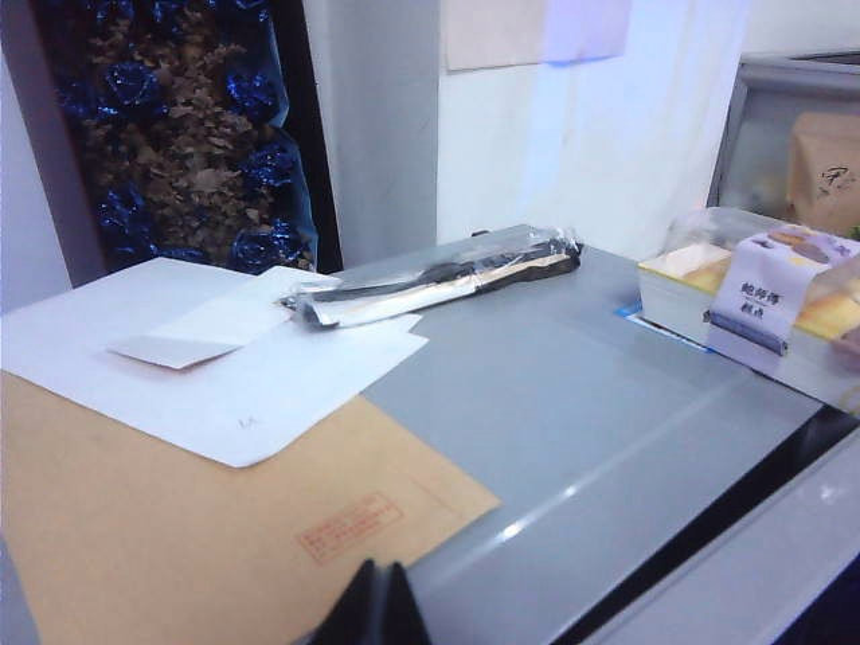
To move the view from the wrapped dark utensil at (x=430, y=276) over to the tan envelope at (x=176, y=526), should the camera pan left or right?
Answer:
left
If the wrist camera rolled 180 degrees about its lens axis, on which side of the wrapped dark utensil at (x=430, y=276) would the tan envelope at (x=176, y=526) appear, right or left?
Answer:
right
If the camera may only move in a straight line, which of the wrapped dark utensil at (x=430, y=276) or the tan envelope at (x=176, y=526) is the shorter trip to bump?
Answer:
the tan envelope
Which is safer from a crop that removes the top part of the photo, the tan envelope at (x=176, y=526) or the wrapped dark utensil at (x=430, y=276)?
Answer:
the tan envelope
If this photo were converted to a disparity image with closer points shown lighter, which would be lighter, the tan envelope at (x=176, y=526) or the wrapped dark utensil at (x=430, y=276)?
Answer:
the tan envelope
